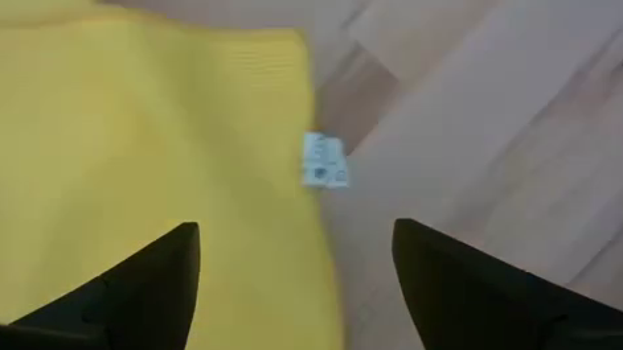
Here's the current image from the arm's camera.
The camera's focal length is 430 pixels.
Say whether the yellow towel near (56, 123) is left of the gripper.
yep
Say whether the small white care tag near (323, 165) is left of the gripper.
nope
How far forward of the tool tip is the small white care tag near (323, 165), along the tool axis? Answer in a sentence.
The small white care tag near (323, 165) is 0.064 m ahead.
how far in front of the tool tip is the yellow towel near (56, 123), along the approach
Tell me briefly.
Roughly 0.085 m.
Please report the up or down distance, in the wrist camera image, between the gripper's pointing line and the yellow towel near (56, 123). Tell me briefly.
0.009 m up in the tool frame.
